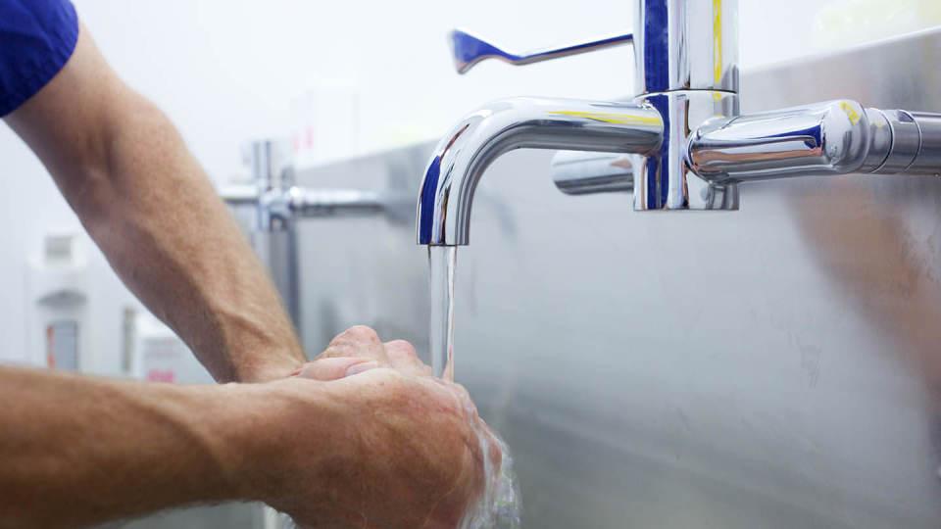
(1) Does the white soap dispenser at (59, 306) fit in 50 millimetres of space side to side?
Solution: no
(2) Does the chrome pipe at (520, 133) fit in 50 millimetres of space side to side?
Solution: yes
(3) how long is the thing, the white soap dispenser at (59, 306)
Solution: roughly 196 millimetres
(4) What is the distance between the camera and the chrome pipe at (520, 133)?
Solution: roughly 755 millimetres
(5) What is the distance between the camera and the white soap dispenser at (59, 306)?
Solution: roughly 1969 millimetres
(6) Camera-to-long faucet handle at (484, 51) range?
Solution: roughly 837 millimetres
